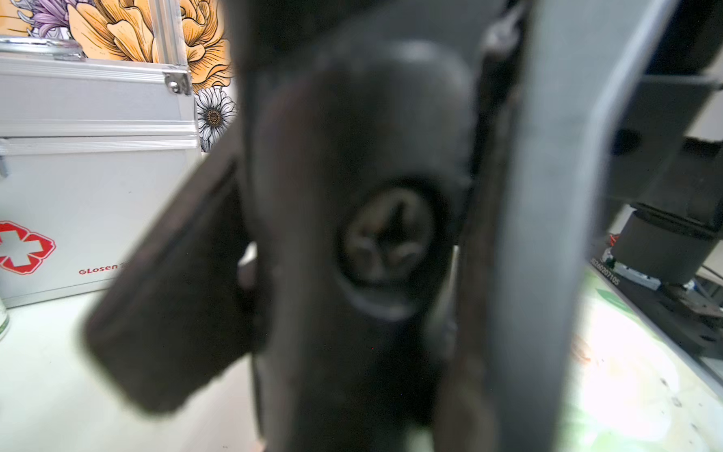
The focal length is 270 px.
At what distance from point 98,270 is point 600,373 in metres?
0.397

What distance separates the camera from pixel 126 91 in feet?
0.569

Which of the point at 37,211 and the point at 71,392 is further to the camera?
the point at 37,211

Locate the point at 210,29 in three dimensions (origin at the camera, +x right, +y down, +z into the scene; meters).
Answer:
(-0.322, -0.391, 0.545)

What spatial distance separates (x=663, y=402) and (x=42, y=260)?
0.453 metres

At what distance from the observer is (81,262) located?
7.93 inches

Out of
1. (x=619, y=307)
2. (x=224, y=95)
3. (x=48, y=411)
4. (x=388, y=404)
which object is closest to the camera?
(x=388, y=404)

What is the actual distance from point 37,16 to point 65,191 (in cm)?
38.8

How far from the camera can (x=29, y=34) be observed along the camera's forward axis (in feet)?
1.101

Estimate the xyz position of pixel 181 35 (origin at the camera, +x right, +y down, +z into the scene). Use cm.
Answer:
(-38.8, -38.5, 54.9)

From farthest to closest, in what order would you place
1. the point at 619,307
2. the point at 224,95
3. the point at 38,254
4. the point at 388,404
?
the point at 224,95 → the point at 619,307 → the point at 38,254 → the point at 388,404

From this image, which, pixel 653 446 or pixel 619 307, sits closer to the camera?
pixel 653 446

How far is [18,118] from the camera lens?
0.501ft

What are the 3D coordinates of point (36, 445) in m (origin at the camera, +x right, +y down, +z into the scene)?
(-0.166, 0.105, 0.132)

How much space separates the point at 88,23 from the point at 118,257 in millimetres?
458

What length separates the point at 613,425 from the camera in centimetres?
18.8

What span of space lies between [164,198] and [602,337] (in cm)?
38.4

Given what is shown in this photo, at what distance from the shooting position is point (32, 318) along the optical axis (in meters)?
0.188

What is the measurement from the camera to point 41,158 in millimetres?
165

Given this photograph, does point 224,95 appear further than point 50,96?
Yes

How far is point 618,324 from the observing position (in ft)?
0.882

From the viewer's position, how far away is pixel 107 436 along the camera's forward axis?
140 mm

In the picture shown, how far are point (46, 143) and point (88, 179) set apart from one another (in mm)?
29
